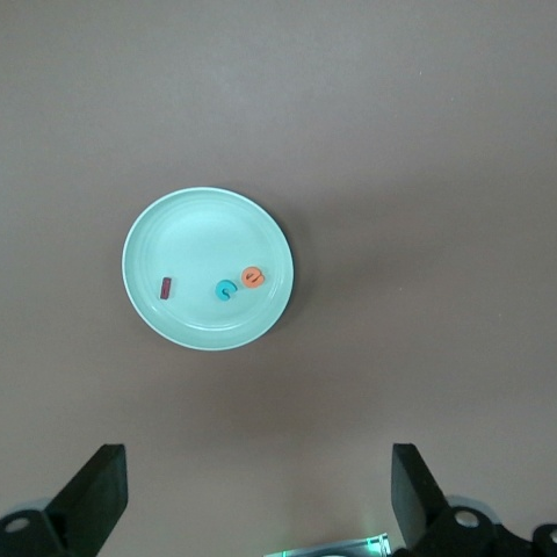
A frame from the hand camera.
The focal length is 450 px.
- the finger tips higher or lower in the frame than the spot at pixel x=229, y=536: higher
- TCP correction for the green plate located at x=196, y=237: left 0.10 m, then up 0.08 m
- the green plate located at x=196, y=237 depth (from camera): 0.53 m
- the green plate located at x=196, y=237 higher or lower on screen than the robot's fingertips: higher
